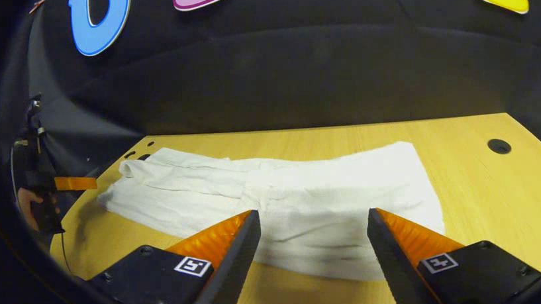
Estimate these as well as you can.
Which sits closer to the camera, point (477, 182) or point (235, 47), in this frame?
point (477, 182)

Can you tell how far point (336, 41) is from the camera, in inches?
11.5

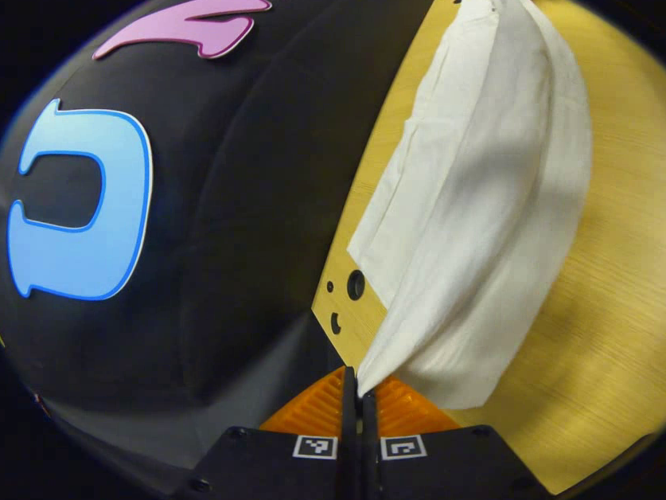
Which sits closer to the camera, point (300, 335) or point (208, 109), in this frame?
point (208, 109)

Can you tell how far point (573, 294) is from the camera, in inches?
5.4

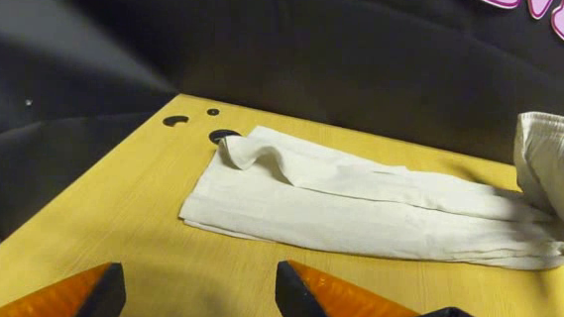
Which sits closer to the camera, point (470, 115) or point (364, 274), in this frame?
point (364, 274)

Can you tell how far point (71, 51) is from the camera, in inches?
17.1

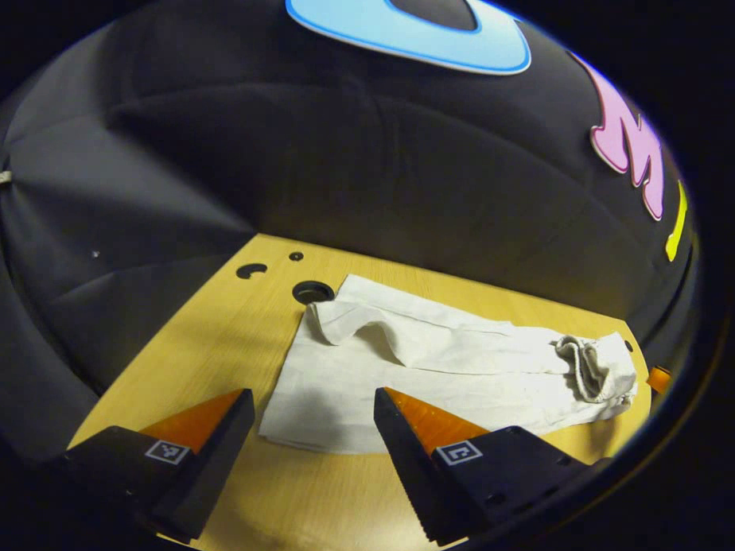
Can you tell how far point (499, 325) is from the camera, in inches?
13.5

